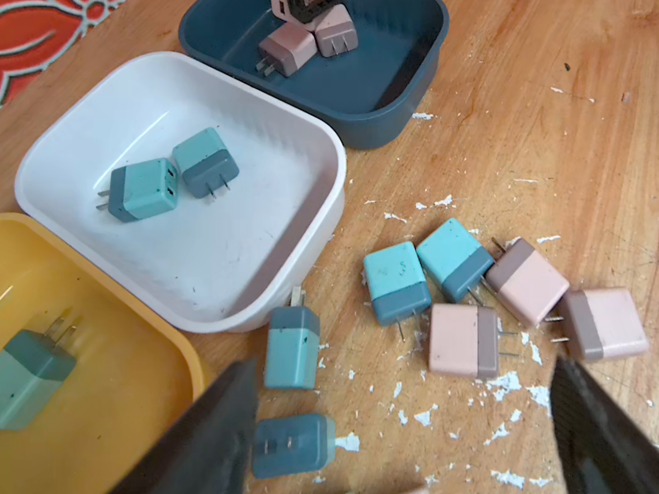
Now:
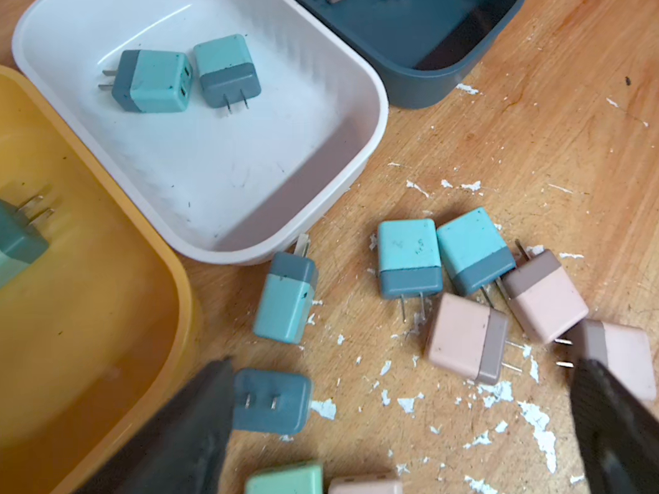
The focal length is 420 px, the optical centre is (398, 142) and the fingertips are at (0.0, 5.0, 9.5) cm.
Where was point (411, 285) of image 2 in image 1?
[402, 305]
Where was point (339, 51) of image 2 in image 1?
[296, 117]
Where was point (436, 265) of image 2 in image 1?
[421, 281]
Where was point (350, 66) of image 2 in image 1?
[308, 127]
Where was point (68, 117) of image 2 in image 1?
[73, 242]
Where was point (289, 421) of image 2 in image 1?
[310, 457]
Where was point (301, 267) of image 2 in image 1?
[297, 315]
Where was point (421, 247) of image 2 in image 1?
[404, 268]
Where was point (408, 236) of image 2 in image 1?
[391, 262]
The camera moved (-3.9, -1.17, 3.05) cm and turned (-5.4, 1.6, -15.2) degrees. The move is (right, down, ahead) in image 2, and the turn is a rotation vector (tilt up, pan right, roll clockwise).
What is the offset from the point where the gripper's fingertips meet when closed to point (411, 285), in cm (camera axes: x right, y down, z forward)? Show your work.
Same point in image 1: (402, 305)
Lens distortion: small
With the camera's turn undone = (402, 305) rotated by (5.4, -1.6, 15.2) degrees = (354, 256)
Shift in x = 354 - 411 = -57 px
Pixels from centre = 354 - 398 = -44 px
Depth = (focal length * move right - pixels from centre * move ahead) / shift = (420 * (-3.9) - (-44) * 3.05) / (-57) = (-1638 - (-134.2)) / (-57) = -1503.8 / (-57) = 26.4 cm
Right of the camera ~ 0.8 cm
Down from the camera ~ 8.5 cm
From the fingertips = (right, down, depth) - fingertips = (0.8, 8.5, 26.4) - (0.0, 5.0, 9.5) = (0.8, 3.5, 16.9) cm
Would the fingertips close on that exact spot? no
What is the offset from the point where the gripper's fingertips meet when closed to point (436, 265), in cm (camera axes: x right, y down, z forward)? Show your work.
Same point in image 1: (421, 281)
Lens distortion: small
With the camera's turn undone = (421, 281) rotated by (5.4, -1.6, 15.2) degrees = (378, 238)
Shift in x = 378 - 436 = -58 px
Pixels from centre = 378 - 398 = -20 px
Depth = (focal length * move right - pixels from centre * move ahead) / shift = (420 * (-3.9) - (-20) * 3.05) / (-58) = (-1638 - (-61)) / (-58) = -1577 / (-58) = 27.2 cm
Right of the camera ~ 2.5 cm
Down from the camera ~ 7.5 cm
From the fingertips = (right, down, depth) - fingertips = (2.5, 7.5, 27.2) - (0.0, 5.0, 9.5) = (2.5, 2.5, 17.7) cm
Would the fingertips close on that exact spot? no
